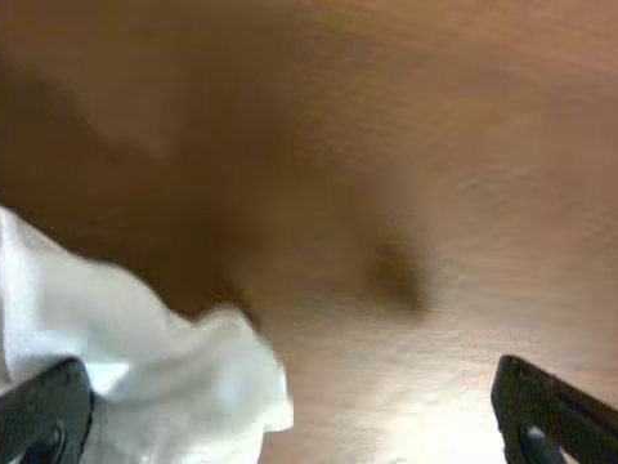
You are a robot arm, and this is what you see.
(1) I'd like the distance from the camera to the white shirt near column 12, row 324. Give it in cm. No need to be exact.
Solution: 9 cm.
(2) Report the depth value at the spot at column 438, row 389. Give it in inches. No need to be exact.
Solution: 5 in.
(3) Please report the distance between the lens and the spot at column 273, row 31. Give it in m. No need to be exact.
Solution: 0.11 m.
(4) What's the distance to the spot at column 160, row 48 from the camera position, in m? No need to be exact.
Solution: 0.10 m.
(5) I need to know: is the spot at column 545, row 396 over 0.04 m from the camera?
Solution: Yes.
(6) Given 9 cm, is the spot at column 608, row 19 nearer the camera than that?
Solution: No.
